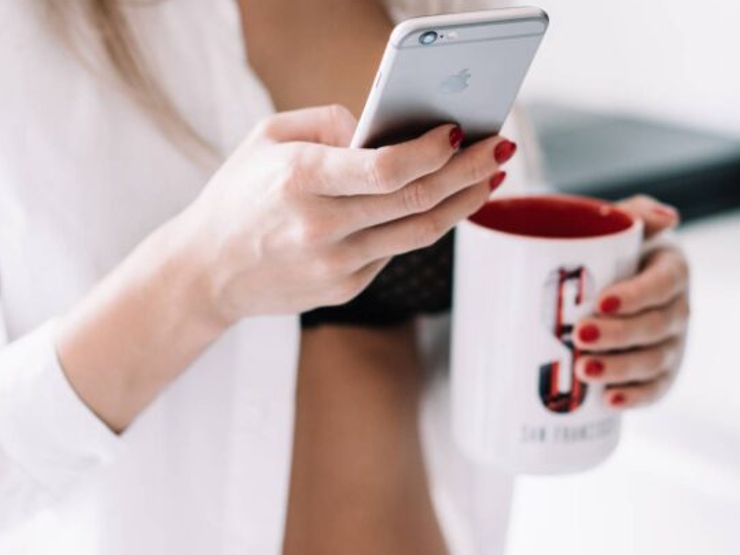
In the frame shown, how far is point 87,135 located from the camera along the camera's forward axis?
782 mm

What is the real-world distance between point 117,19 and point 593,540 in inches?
19.3

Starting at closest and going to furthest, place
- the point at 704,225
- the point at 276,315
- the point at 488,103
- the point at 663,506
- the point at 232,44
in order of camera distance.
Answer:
the point at 488,103 < the point at 276,315 < the point at 232,44 < the point at 663,506 < the point at 704,225

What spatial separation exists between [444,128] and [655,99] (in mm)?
1038

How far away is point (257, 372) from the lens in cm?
80

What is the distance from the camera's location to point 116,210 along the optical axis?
0.79 meters

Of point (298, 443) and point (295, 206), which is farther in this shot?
point (298, 443)

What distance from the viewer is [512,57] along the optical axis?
0.55 metres

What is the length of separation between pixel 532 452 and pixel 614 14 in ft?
3.09

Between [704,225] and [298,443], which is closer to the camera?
[298,443]

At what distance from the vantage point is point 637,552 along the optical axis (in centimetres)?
101

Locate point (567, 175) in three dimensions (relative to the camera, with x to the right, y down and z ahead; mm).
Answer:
(170, -88, 1301)

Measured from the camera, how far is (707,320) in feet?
3.64

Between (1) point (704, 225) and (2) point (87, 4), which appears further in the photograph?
(1) point (704, 225)

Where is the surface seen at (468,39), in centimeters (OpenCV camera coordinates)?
(3, -8, 53)

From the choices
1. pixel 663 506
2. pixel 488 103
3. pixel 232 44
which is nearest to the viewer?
pixel 488 103

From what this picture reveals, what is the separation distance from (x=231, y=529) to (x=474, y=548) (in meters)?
0.18

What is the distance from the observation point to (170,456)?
80cm

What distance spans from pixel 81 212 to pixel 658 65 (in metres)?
0.91

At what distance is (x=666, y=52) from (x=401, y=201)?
1017 millimetres

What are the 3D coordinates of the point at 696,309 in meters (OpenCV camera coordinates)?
(0.25, 0.02, 1.13)

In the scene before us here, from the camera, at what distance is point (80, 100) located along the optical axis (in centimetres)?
78

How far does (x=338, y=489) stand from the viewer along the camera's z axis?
84 centimetres
